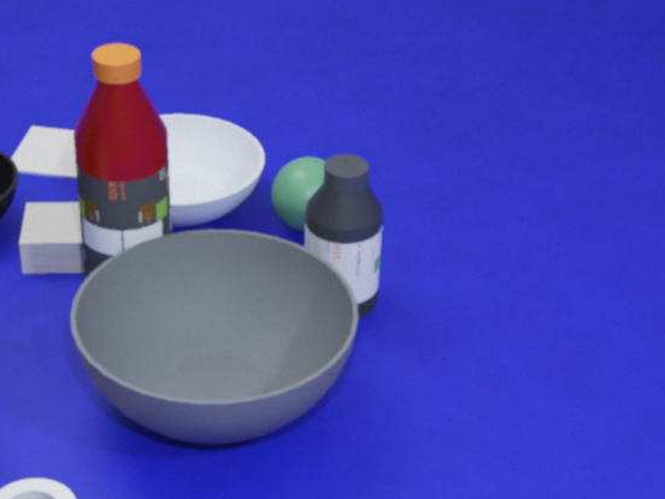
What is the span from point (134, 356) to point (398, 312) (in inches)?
7.60

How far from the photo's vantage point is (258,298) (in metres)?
0.972

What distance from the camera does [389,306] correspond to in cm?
101.7

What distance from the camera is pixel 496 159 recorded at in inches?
46.82

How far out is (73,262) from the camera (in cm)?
103.2

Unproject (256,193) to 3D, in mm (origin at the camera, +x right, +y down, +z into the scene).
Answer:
(-60, -45, 1133)

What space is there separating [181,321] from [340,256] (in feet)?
0.381

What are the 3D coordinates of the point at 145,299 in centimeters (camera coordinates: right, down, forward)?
(-12.5, 3.4, 95.6)

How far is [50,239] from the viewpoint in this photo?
1024mm

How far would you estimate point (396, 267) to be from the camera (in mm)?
1057

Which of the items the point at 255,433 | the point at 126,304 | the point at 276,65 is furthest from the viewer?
the point at 276,65

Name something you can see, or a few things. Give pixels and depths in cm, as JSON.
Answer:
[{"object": "bottle", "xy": [120, 160], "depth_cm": 92.1}, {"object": "tile", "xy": [47, 153], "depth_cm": 116.5}]

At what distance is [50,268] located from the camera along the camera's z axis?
1034 millimetres

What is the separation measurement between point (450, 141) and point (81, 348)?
1.506 feet

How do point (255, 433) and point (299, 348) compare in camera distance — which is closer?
point (255, 433)

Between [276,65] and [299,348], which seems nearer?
[299,348]

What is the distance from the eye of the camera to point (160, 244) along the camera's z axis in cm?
95.5

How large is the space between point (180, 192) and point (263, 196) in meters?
0.066
